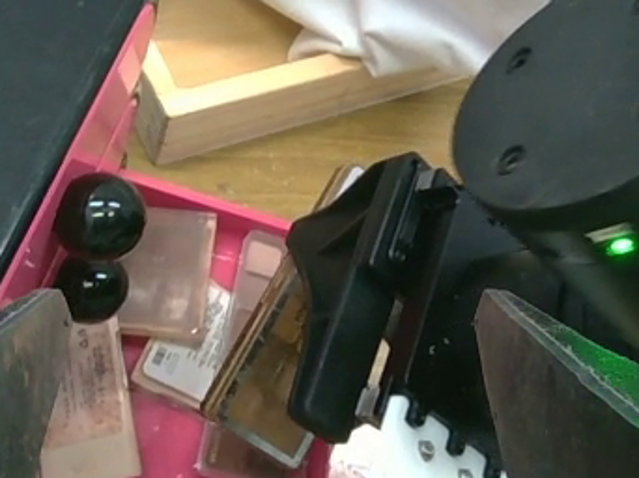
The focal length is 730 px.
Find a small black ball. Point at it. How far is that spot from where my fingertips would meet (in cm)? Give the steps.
Where the fingertips would meet: at (270, 308), depth: about 14.9 cm
Small black ball: at (103, 211), depth: about 23.6 cm
Forward = object depth - fingertip depth = 23.6 - 14.9 = 8.7 cm
Right of the fingertips: about -5.8 cm
Down from the fingertips: about -2.0 cm
Total distance = sqrt(forward^2 + right^2 + down^2) = sqrt(8.7^2 + (-5.8)^2 + (-2.0)^2) = 10.6 cm
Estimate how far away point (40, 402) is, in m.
0.135
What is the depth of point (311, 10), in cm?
44.9
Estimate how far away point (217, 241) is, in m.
0.402
